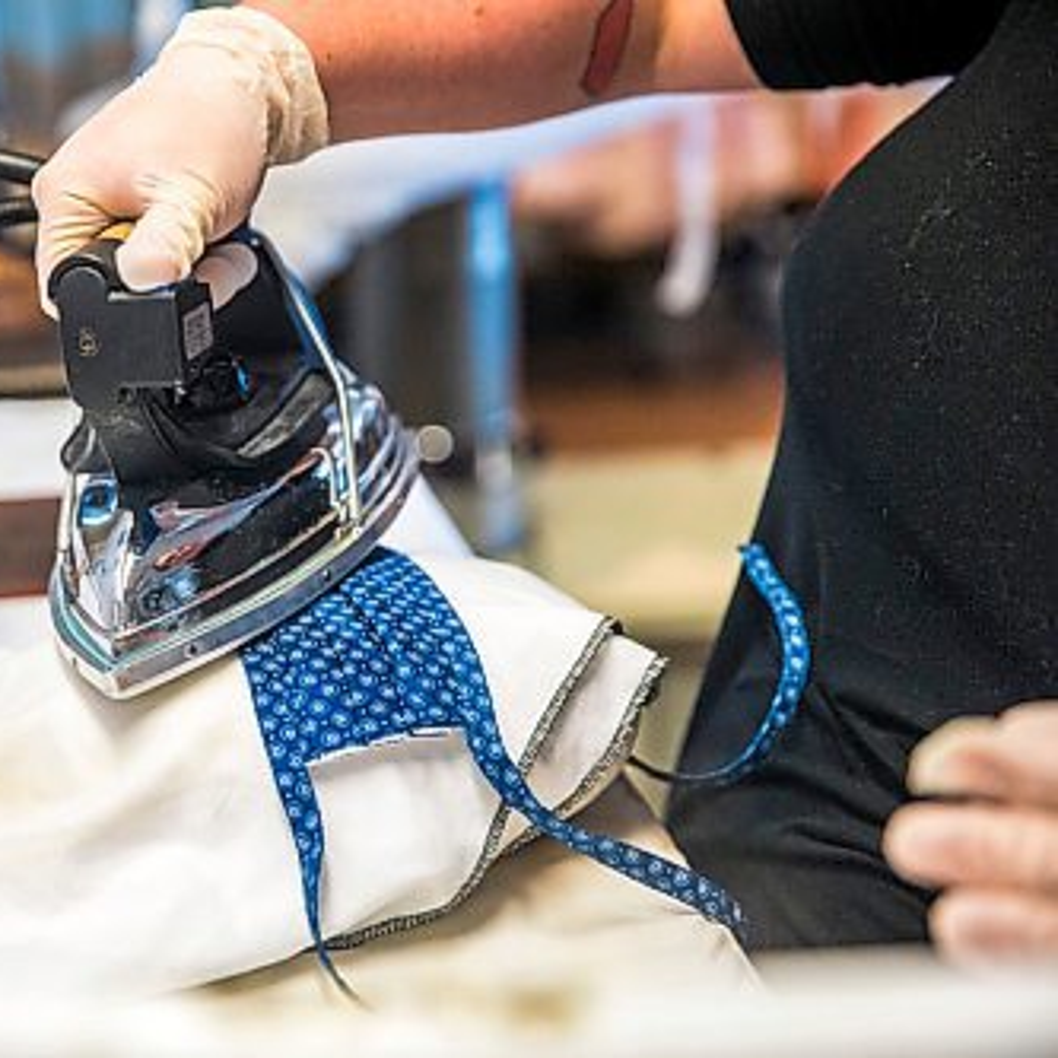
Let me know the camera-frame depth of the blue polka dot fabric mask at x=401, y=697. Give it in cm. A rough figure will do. about 129 centimetres
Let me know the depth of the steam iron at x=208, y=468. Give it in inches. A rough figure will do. about 55 inches
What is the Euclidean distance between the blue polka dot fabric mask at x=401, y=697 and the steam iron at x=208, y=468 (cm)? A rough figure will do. about 16 centimetres
